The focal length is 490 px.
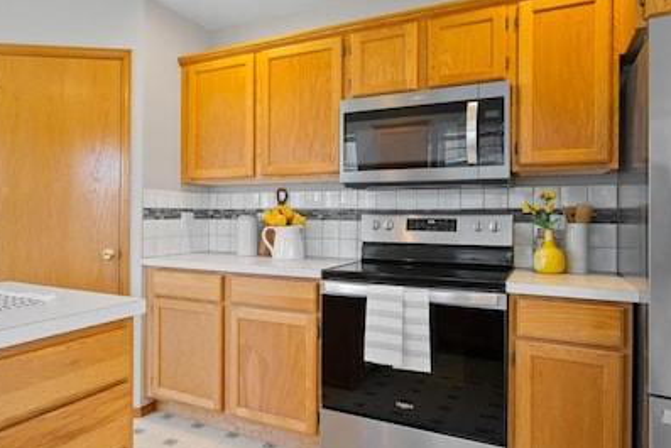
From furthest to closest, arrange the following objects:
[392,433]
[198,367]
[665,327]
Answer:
[198,367]
[392,433]
[665,327]

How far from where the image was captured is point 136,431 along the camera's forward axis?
2.49 metres

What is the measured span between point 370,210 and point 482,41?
3.34 ft

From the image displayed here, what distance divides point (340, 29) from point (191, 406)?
2.23 meters

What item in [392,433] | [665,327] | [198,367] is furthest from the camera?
[198,367]

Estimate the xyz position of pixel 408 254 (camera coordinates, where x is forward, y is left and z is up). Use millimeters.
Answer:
(2713, -366, -163)

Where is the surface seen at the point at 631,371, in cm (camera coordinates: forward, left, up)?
(189, -100, -51)

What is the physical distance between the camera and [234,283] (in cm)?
247

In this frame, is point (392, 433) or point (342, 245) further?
point (342, 245)

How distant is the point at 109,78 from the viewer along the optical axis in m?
2.69

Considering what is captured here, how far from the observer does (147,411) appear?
8.93ft

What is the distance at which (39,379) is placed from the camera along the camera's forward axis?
1075mm

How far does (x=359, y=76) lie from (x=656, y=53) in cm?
127

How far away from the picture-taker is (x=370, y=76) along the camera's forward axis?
8.42ft

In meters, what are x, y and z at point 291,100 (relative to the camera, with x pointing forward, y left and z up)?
(2.75, 0.26, 0.70)

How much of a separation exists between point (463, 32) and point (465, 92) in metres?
0.29

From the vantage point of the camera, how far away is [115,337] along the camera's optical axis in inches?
51.5

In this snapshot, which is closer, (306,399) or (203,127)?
(306,399)

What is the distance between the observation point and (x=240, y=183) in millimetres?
3134

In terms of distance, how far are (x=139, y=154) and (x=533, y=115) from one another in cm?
204

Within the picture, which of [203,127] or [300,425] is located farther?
[203,127]

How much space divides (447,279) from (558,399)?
0.58m

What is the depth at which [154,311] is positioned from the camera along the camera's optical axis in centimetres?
267
